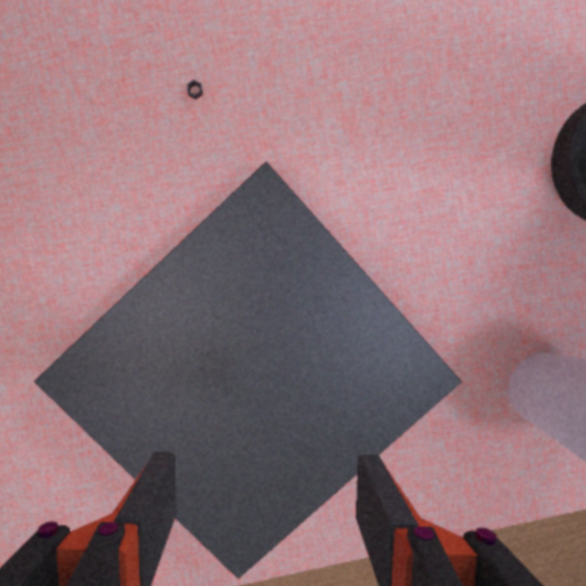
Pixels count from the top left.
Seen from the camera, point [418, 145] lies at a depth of 29.2 centimetres.
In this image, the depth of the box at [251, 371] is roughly 25.8 centimetres.
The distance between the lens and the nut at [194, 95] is 26.8 centimetres.
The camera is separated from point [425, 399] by 27.1 centimetres.
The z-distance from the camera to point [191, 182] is 27.6 centimetres.
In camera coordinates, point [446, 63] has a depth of 29.1 centimetres.
